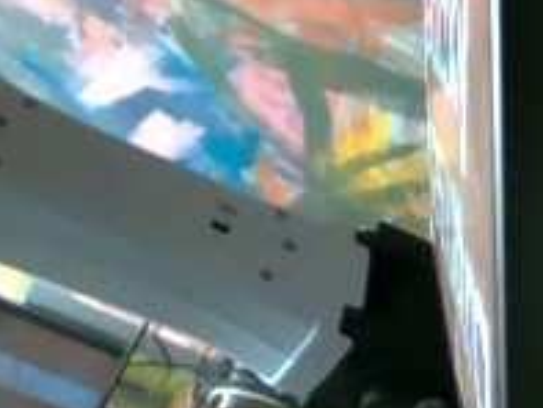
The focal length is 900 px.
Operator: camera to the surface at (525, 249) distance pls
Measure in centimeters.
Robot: 5
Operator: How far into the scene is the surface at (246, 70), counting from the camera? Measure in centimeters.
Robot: 125
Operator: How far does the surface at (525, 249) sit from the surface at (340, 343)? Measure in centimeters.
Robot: 33
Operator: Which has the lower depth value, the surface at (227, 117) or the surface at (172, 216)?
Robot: surface at (172, 216)
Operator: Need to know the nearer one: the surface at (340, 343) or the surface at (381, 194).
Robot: surface at (340, 343)
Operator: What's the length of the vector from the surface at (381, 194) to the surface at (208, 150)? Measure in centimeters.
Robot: 28
